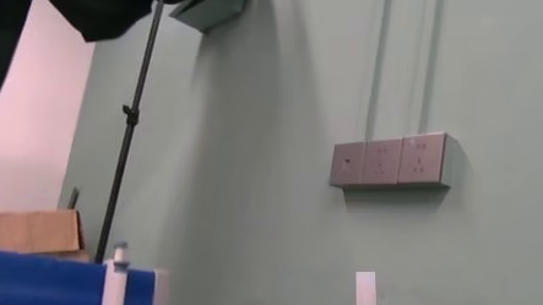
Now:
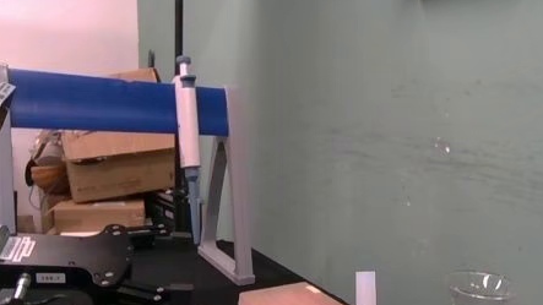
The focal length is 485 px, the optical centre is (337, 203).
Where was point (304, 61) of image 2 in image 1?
[233, 234]
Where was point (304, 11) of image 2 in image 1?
[239, 189]
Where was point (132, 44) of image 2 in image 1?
[58, 178]
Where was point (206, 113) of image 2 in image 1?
[132, 295]
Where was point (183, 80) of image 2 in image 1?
[116, 265]
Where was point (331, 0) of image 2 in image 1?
[266, 186]
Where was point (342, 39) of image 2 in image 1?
[272, 222]
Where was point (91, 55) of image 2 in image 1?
[10, 184]
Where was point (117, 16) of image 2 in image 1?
[48, 150]
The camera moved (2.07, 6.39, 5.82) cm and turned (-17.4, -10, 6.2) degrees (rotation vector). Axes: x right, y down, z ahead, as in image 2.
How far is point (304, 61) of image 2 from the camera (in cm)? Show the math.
Match in image 1: (233, 234)
Lens distortion: small
With the camera's turn undone = (233, 234) rotated by (17.4, 10, -6.2) degrees = (314, 92)
Shift in y = 92 - 61 = 31 px
Pixels from centre = 92 - 203 = -111 px
Depth = (focal length · move down - pixels from centre · move ahead) / shift = (485 · 6.39 - (-111) · 5.82) / 31 = (3099.15 - (-646.02)) / 31 = 3745.17 / 31 = 120.8 cm
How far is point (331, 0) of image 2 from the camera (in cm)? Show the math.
Match in image 1: (266, 186)
Lens distortion: small
With the camera's turn undone = (266, 186) rotated by (17.4, 10, -6.2) degrees = (340, 37)
Shift in y = 37 - 0 = 37 px
Pixels from centre = 37 - 203 = -166 px
Depth = (focal length · move down - pixels from centre · move ahead) / shift = (485 · 6.39 - (-166) · 5.82) / 37 = (3099.15 - (-966.12)) / 37 = 4065.27 / 37 = 109.9 cm
